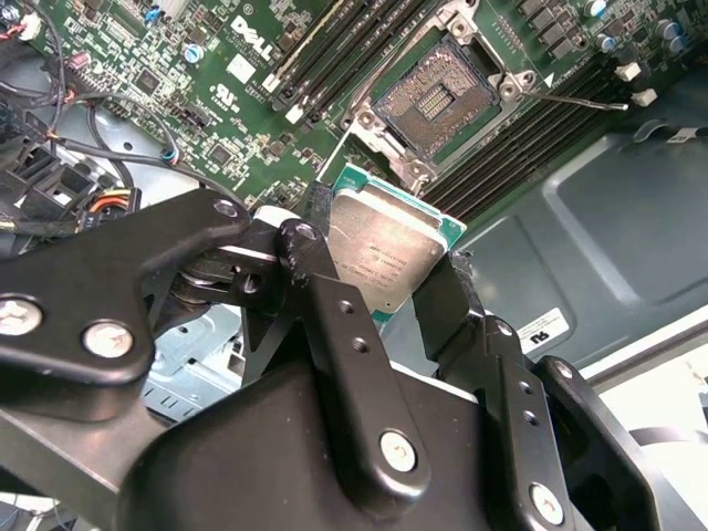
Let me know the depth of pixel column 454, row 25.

0.234 m

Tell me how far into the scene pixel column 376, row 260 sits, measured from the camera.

0.149 m

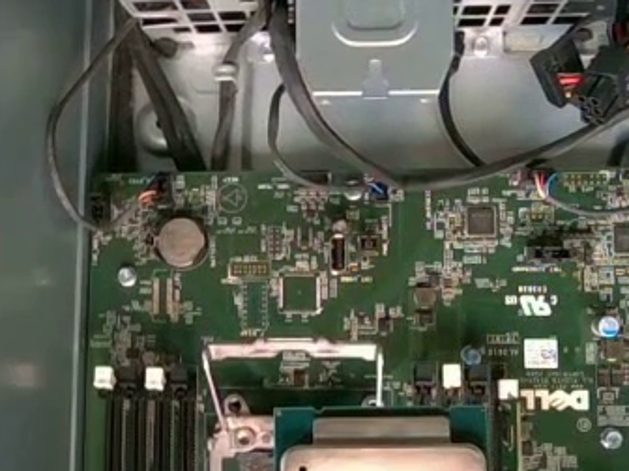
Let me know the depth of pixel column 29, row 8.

0.257 m

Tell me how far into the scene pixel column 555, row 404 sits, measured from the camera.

0.297 m

